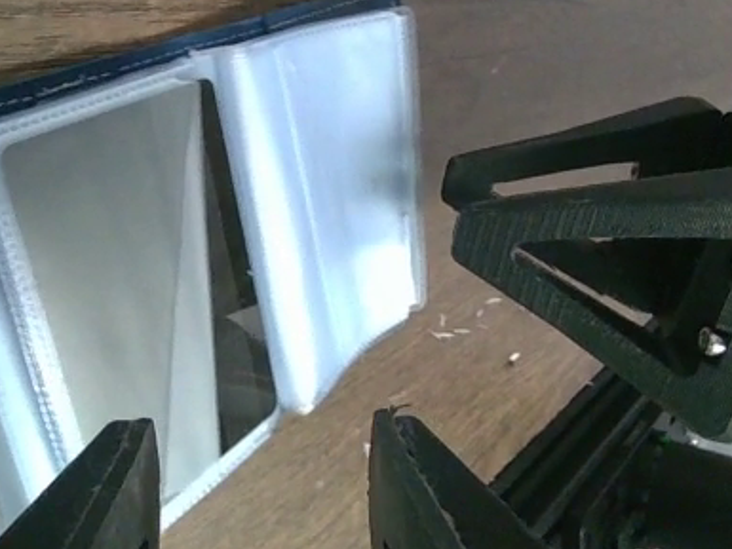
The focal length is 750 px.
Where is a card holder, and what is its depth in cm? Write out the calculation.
Position in the image: (166, 232)
Edge pixels: (81, 65), (199, 497)
Size in pixels = sqrt((199 - 81)**2 + (497 - 65)**2) = 448 px
Real size ~ 9.9 cm
Depth = focal length * real size / size in pixels = 750 * 9.9 / 448 = 16.6 cm
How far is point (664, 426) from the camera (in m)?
0.455
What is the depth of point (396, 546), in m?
0.080
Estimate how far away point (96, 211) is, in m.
0.143
